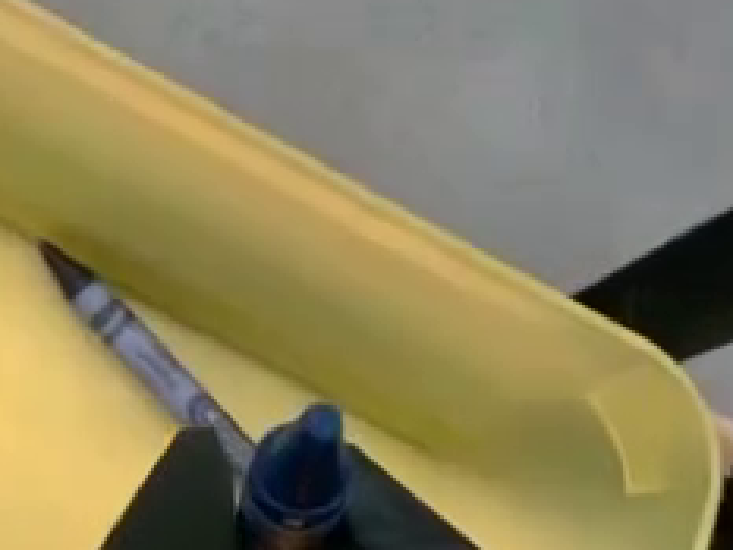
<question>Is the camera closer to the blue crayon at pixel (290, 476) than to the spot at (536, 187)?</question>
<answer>yes</answer>
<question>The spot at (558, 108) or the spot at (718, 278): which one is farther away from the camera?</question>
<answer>the spot at (558, 108)</answer>
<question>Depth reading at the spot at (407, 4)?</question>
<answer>47.6 inches</answer>
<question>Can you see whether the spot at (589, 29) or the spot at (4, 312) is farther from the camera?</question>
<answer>the spot at (589, 29)</answer>
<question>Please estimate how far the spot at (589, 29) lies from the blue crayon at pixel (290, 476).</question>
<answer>50.7 inches</answer>
